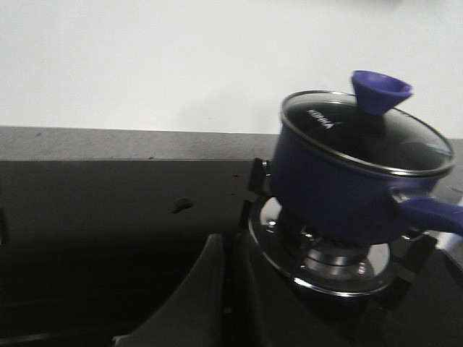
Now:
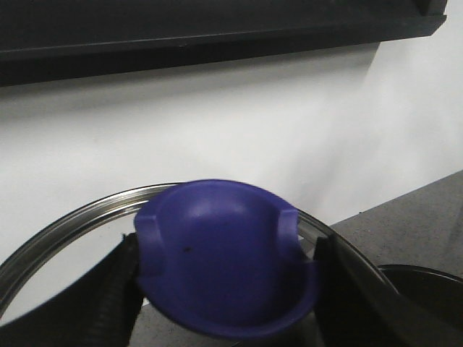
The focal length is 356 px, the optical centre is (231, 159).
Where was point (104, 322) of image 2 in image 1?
on the gripper
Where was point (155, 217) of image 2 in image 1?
moved
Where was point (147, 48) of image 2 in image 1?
out of view
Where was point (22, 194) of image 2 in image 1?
out of view
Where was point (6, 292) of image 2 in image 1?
moved
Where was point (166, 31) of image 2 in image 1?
out of view
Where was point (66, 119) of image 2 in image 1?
out of view
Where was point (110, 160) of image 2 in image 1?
out of view
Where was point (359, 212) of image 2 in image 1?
hidden
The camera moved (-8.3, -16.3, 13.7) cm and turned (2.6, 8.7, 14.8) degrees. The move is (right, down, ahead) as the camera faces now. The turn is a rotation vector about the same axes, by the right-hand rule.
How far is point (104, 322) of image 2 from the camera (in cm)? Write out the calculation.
Match in image 1: it moves with the camera, so can't triangulate
Depth ≈ 7.8 cm
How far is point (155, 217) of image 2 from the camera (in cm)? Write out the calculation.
Match in image 1: it moved, so can't triangulate
Depth ≈ 11.5 cm
